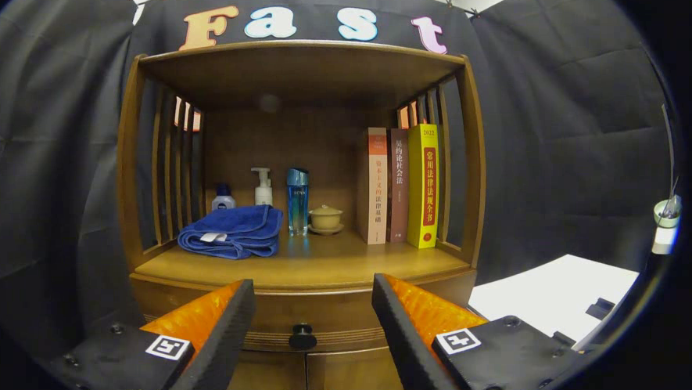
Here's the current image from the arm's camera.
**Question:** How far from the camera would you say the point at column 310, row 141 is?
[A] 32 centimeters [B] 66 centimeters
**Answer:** [B] 66 centimeters

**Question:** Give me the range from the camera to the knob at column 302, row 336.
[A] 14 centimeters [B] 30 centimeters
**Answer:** [B] 30 centimeters

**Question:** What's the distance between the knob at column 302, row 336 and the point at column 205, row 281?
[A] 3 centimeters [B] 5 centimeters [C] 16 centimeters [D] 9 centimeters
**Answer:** [C] 16 centimeters

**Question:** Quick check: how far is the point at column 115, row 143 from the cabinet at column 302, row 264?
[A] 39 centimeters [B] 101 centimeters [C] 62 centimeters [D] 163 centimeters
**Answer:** [B] 101 centimeters

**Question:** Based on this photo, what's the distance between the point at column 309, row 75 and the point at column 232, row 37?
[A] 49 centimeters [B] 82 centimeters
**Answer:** [B] 82 centimeters

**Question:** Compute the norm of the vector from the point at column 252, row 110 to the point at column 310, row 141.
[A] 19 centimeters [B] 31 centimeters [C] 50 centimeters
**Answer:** [A] 19 centimeters

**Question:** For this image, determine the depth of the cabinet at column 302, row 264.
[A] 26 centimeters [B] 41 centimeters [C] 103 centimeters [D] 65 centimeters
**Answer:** [B] 41 centimeters

